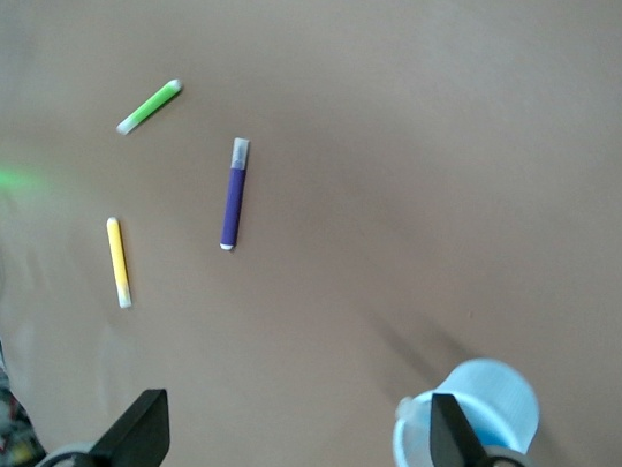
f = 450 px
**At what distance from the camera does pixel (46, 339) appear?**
~81.9 centimetres

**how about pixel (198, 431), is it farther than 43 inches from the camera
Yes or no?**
no

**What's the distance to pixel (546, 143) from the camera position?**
~34.4 centimetres

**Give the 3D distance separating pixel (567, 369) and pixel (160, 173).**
~53.3 centimetres

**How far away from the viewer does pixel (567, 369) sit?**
~33.7 centimetres

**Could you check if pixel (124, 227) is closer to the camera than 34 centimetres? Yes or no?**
no

